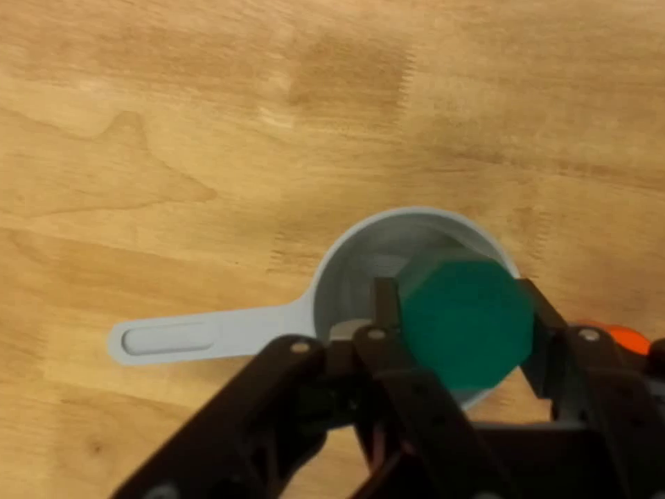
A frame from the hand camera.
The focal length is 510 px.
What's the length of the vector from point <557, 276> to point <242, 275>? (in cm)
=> 16.0
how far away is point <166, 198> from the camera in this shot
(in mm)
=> 268
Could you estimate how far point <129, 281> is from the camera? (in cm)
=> 27.2
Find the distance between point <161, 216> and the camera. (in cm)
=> 26.9
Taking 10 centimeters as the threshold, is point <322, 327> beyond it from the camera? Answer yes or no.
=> yes
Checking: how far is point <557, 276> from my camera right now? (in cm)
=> 25.0
